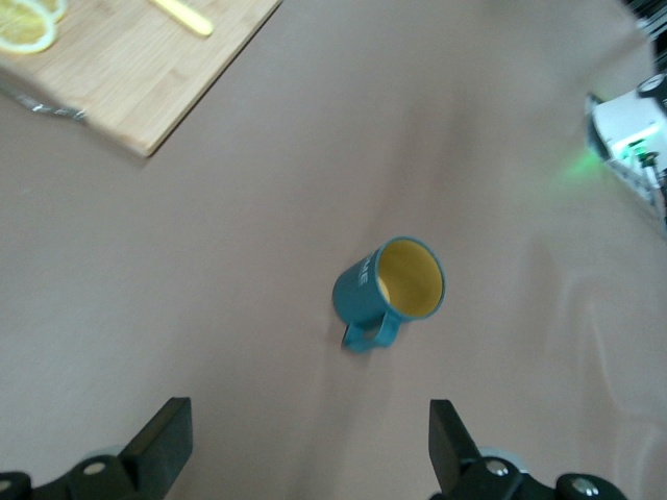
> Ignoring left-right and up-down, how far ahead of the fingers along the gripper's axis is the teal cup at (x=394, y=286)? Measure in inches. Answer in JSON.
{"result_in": 11.3}
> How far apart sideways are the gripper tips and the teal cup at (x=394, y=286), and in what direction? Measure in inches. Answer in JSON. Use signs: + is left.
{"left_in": -2.9}
